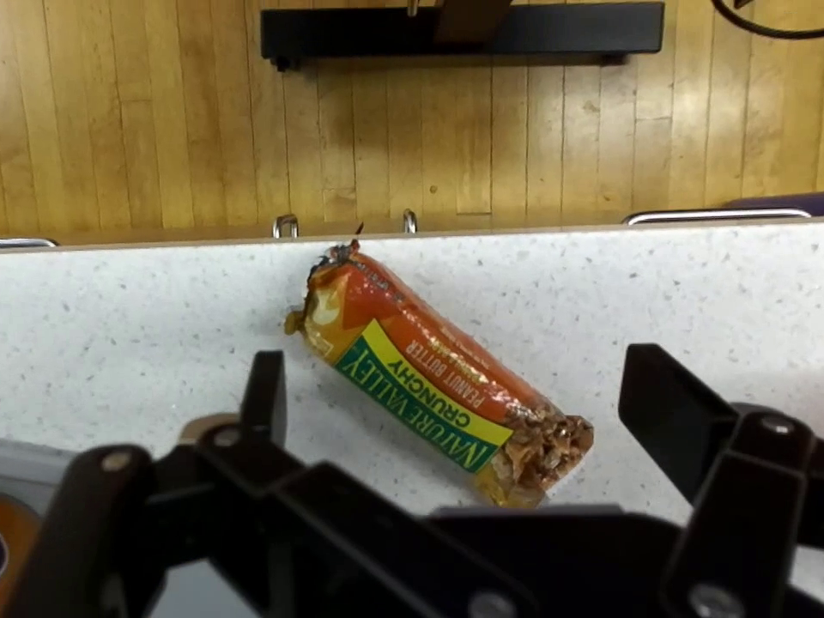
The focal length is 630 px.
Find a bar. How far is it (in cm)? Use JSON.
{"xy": [417, 378], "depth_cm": 23.2}
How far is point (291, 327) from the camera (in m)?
0.244
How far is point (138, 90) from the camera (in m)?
1.050
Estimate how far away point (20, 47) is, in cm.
105.7
